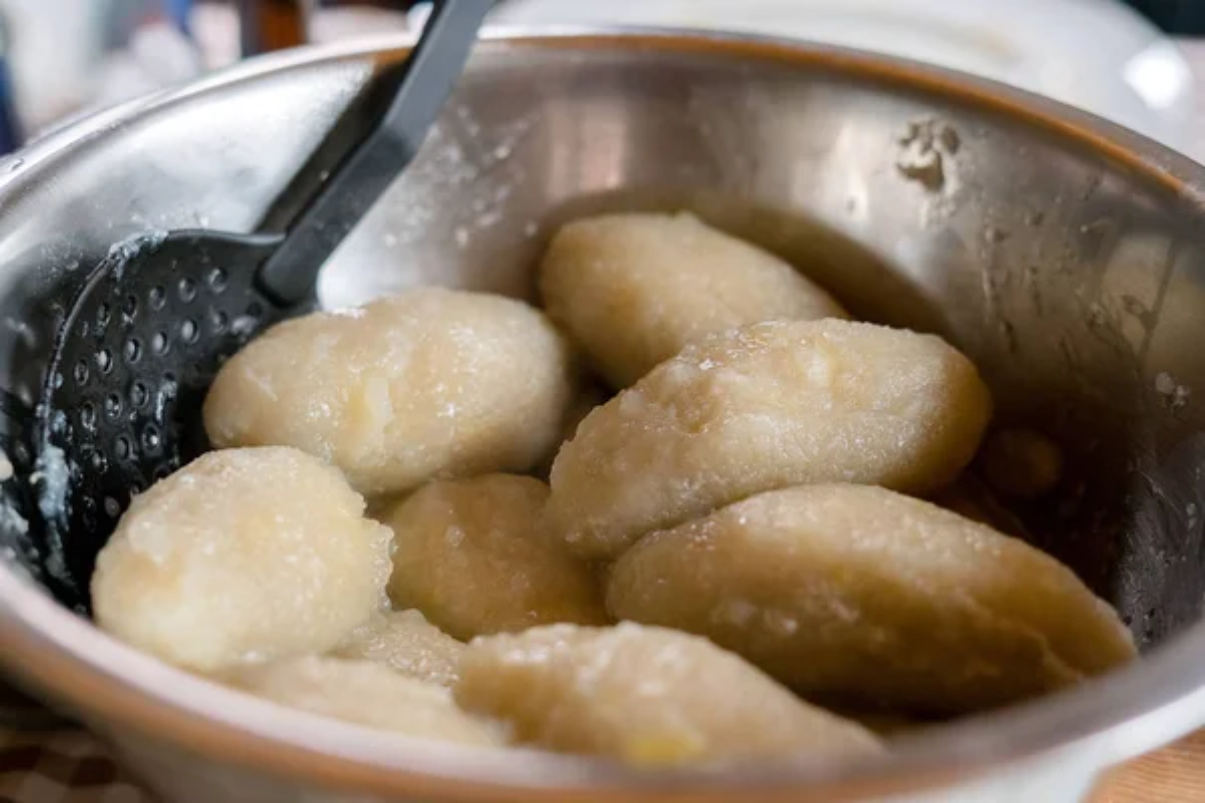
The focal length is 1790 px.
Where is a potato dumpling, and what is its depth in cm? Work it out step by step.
Location: (872, 601)
Edges: (619, 561), (1133, 645)
Size in the image = √((1133 − 619)² + (645 − 561)²) = 521 px
Physical size ≈ 11.0 cm
Distance = focal length × physical size ÷ size in the image = 1790 × 11.0 ÷ 521 = 37.8 cm
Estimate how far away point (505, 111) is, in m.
0.533
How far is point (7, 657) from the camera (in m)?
0.319
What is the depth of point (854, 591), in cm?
37.5
